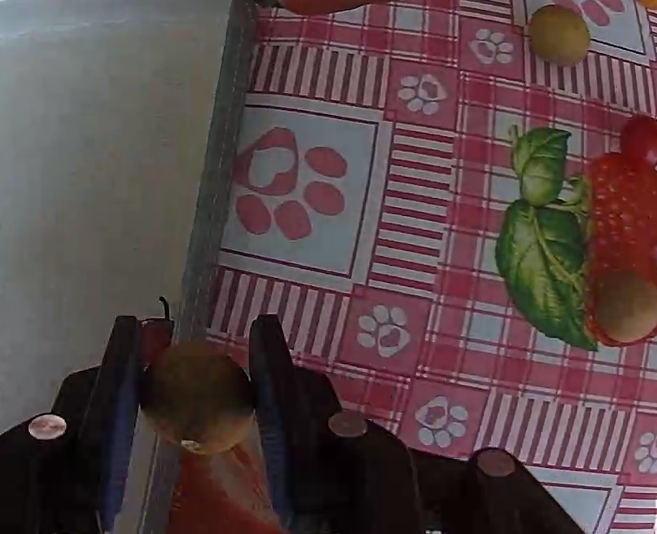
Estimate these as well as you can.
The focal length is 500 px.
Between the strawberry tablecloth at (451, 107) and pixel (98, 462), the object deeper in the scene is the strawberry tablecloth at (451, 107).
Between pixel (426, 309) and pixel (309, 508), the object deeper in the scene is pixel (426, 309).
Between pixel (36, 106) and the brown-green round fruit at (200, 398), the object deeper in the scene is pixel (36, 106).
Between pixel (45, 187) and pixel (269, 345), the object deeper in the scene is pixel (45, 187).
